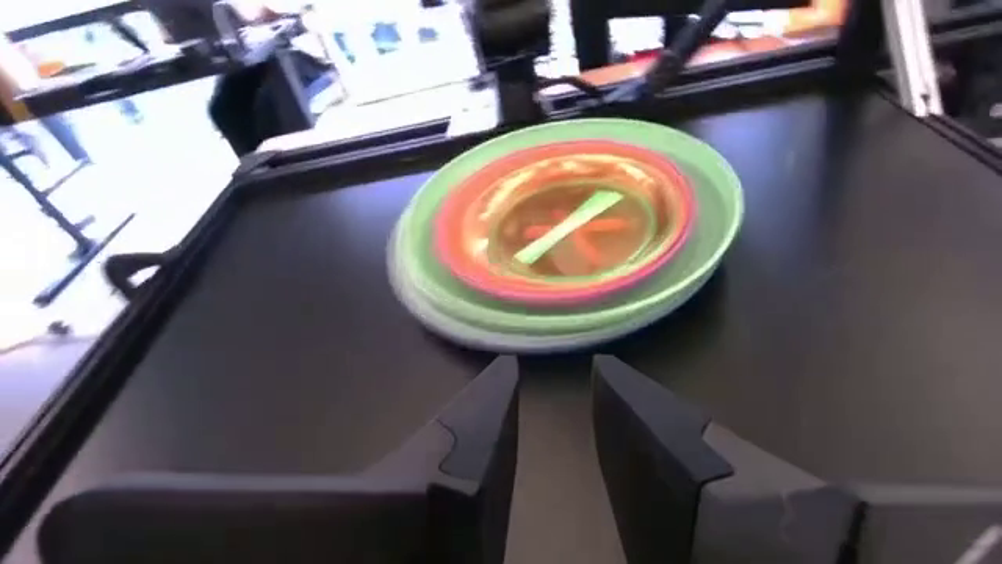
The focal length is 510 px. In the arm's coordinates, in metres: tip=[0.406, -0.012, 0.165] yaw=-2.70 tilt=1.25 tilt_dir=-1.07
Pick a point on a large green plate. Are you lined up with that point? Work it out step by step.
Large green plate: at (708, 220)
Spot straight below the gripper: below the picture
Error right in the picture ~ 0.112 m
Error up in the picture ~ 0.240 m
Picture right, in the arm's axes = (cos(yaw), sin(yaw)) = (cos(-2.70), sin(-2.70)) = (-0.904, -0.427)
Picture up, in the arm's axes = (-sin(yaw), cos(yaw)) = (0.427, -0.904)
Move = error right * picture right + error up * picture up = 0.112 * (-0.904, -0.427) + 0.240 * (0.427, -0.904) = (0.001, -0.265) m
New position = tip + move = (0.406, -0.012) + (0.001, -0.265) = (0.407, -0.277) m
Length of the move = sqrt(0.001**2 + (-0.265)**2) = 0.265 m
Lined up (within 0.02 m)? 0.265 >= 0.02, so no
